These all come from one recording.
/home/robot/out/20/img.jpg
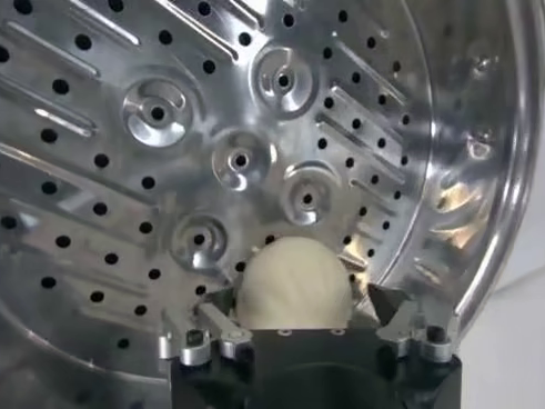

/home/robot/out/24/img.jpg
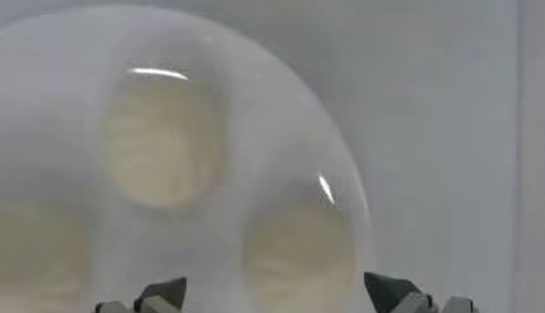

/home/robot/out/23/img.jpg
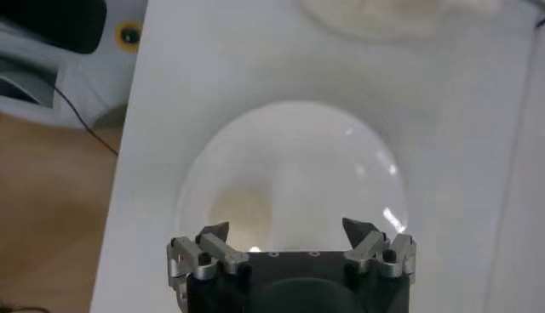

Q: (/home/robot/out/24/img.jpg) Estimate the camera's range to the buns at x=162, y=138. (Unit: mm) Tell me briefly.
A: Close to 292 millimetres.
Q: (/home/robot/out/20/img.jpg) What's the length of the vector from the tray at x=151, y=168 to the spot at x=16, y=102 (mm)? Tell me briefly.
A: Looks like 64 millimetres.
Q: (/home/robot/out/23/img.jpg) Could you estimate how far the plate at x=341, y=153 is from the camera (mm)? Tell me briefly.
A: Estimated at 390 millimetres.
